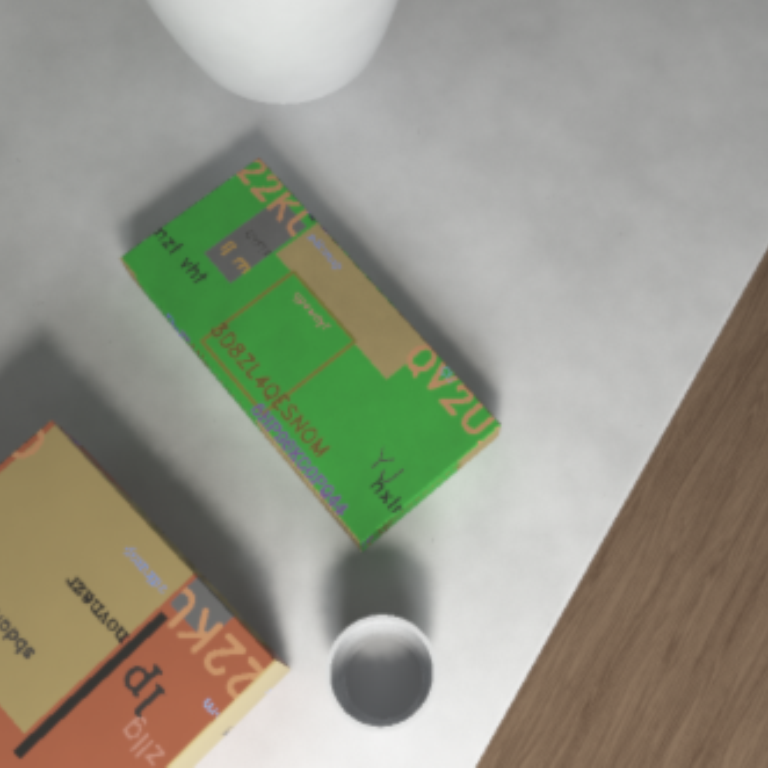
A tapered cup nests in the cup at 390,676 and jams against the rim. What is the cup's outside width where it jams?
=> 4.3cm
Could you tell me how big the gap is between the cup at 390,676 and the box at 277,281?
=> 3.7cm
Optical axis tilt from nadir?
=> 17°
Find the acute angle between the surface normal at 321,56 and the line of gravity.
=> 80°
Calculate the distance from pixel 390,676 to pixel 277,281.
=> 19.8cm
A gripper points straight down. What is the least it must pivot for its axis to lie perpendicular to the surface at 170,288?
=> 0°
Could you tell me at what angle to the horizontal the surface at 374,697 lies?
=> 0°
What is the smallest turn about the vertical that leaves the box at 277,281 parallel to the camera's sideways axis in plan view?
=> 50°
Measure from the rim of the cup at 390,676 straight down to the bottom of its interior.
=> 4.7cm
